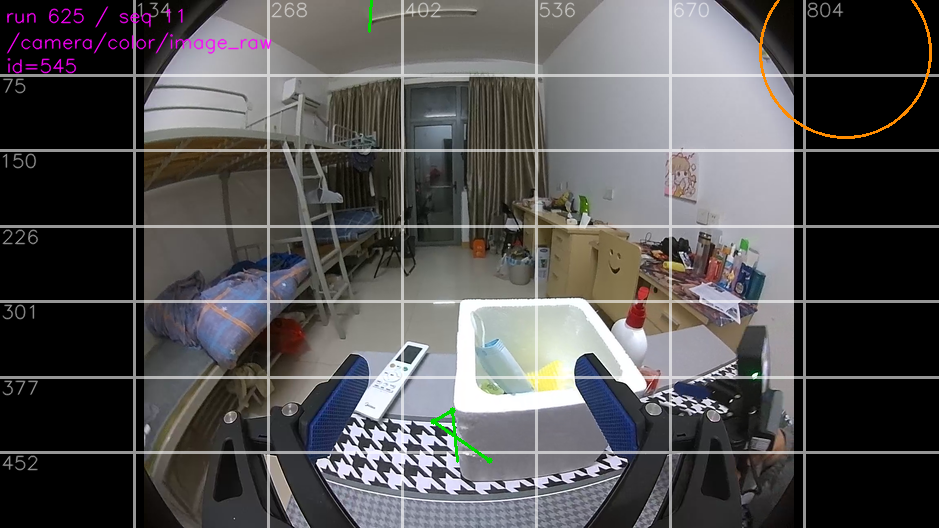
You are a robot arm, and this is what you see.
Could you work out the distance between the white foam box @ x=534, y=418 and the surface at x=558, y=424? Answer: Approximately 0.028 m
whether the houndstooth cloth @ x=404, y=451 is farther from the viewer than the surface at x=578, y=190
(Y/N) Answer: N
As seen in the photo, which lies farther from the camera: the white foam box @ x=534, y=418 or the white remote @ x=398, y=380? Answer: The white remote
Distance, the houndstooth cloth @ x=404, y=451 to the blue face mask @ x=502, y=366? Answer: Approximately 0.180 m
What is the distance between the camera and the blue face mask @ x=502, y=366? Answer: Approximately 0.299 m
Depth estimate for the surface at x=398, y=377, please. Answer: Approximately 0.384 m
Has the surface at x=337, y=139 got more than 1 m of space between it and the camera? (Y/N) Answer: Y
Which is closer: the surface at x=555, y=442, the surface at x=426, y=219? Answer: The surface at x=555, y=442
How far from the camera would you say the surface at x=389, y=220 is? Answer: Approximately 3.570 m
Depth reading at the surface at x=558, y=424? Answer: Approximately 0.181 m
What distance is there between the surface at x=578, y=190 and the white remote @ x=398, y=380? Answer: Approximately 2.852 m
